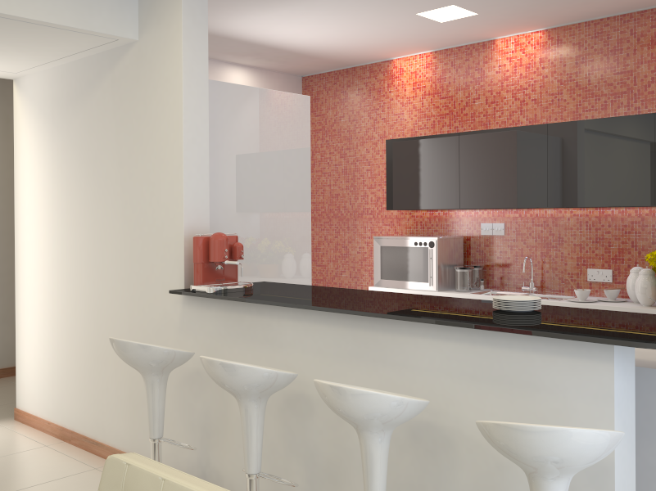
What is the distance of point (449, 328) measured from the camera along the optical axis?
302 cm

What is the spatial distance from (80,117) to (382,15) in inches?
94.1

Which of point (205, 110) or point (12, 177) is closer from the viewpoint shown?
point (205, 110)

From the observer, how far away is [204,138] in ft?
14.4

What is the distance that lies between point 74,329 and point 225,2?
2599 millimetres

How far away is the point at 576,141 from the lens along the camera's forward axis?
5.47m

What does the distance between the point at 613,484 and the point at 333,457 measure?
1358mm

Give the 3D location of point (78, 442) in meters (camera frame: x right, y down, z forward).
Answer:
(-1.78, 1.40, 5.22)

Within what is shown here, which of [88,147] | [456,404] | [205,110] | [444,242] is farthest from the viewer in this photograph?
[444,242]

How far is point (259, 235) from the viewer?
4.95 m

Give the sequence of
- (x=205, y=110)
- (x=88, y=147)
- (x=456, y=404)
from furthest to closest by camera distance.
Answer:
(x=88, y=147)
(x=205, y=110)
(x=456, y=404)

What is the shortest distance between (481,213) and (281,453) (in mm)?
3428

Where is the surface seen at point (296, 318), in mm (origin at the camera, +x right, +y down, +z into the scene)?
(-160, 367, 3654)

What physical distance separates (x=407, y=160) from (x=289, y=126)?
1.76 m

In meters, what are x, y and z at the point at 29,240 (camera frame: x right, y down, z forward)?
(-2.35, -0.04, 5.71)

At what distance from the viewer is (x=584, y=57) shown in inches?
227

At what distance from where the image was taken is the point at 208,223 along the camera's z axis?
14.5ft

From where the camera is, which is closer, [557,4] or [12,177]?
[557,4]

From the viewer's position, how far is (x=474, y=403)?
9.68 ft

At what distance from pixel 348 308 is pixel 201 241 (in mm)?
1154

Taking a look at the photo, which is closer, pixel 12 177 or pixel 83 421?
pixel 83 421

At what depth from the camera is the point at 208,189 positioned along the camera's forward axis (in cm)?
441

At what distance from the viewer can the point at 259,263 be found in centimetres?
495
